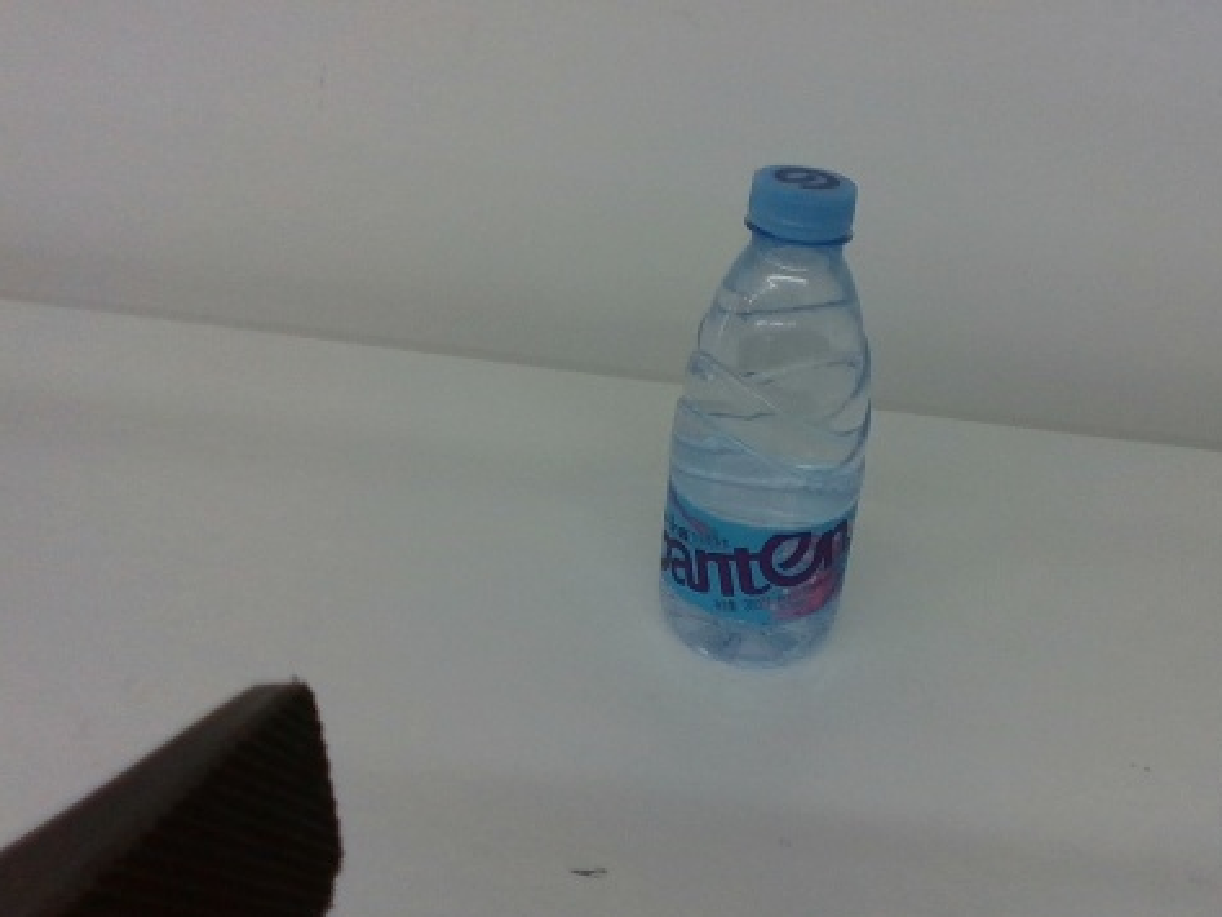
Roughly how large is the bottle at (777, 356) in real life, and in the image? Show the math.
True size ≈ 16.0 cm
Opposite edges: (745, 665), (798, 167)
Size in the image = √((798 − 745)² + (665 − 167)²) = 501 px
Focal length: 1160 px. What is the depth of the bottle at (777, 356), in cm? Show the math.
Distance = focal length × true size / size in the image = 1160 × 16.0 / 501 = 37.0 cm
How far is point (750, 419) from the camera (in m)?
0.346
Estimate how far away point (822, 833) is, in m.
0.347
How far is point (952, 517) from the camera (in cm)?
52.4
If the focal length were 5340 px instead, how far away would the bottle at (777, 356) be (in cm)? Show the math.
Distance = focal length × true size / size in the image = 5340 × 16.0 / 501 = 170.5 cm
